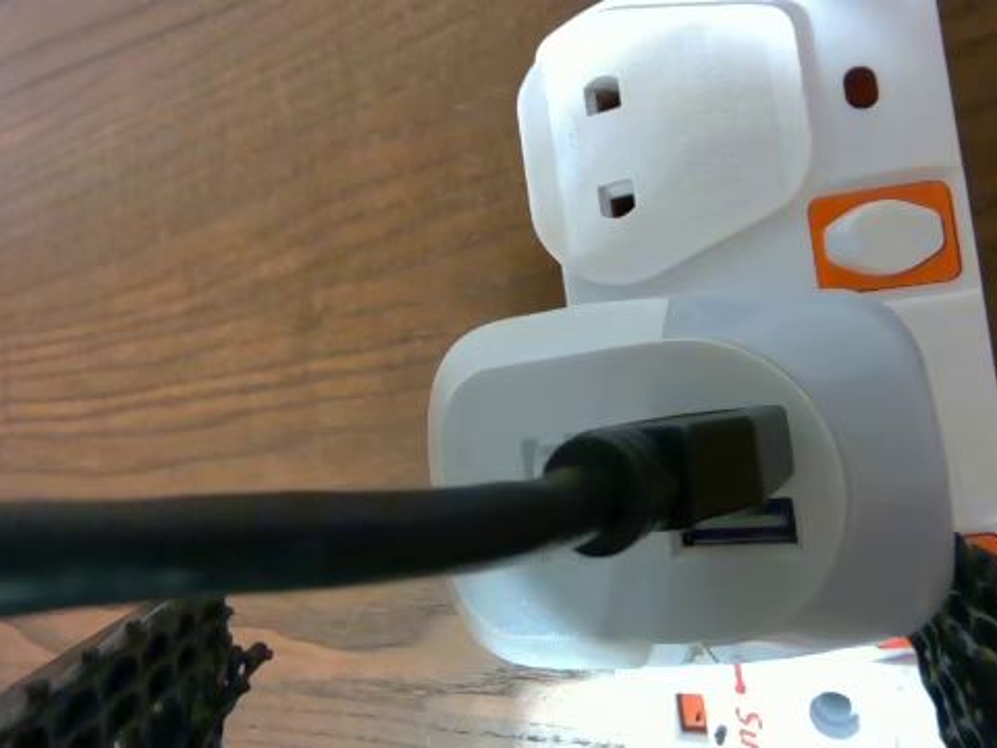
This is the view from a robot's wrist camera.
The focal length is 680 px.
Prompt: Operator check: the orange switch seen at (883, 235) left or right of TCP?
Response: right

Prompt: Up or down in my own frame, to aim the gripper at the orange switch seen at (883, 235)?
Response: up

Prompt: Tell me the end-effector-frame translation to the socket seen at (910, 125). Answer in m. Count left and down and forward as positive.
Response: (-0.057, -0.063, 0.038)

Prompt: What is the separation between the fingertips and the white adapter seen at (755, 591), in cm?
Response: 3.1

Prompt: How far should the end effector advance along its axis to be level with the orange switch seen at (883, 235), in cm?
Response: 3.1

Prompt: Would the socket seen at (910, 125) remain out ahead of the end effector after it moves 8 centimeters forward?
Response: No

